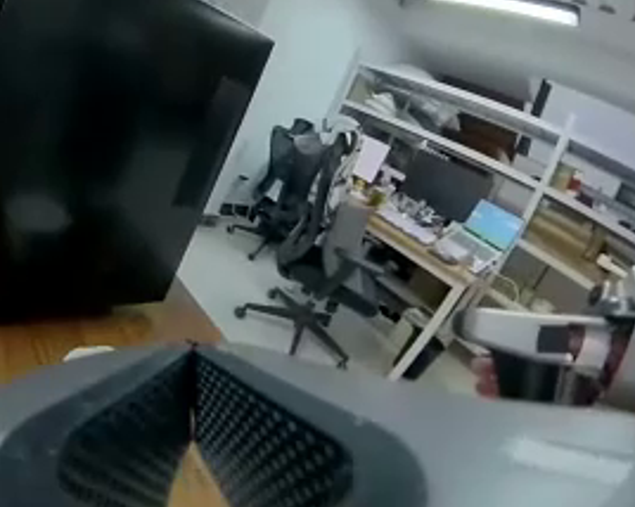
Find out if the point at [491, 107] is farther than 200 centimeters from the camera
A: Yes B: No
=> A
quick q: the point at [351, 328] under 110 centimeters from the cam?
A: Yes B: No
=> B
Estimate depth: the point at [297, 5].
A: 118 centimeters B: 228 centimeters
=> B
